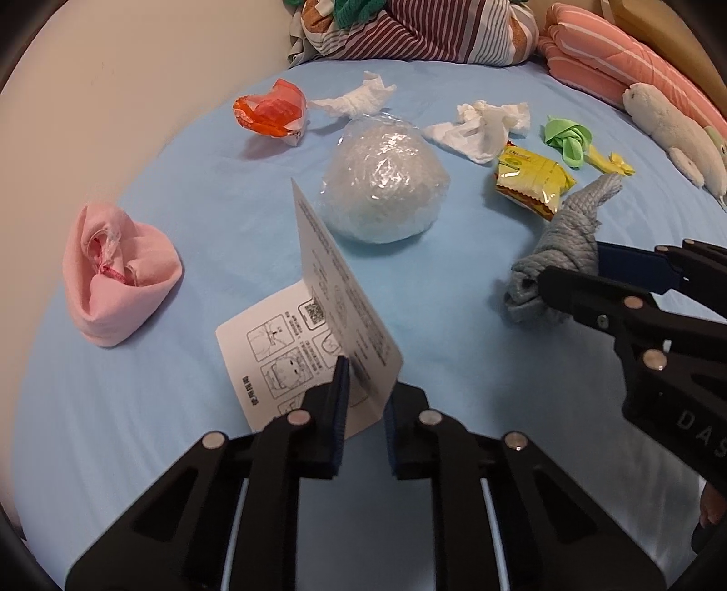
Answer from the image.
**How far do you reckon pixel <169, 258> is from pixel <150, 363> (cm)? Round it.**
roughly 7 cm

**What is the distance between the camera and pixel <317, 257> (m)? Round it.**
roughly 0.11 m

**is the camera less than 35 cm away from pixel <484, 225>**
yes

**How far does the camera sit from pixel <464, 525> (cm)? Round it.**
roughly 4 cm

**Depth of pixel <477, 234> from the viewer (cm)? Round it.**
roughly 16 cm

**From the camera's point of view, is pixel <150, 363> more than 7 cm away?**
yes

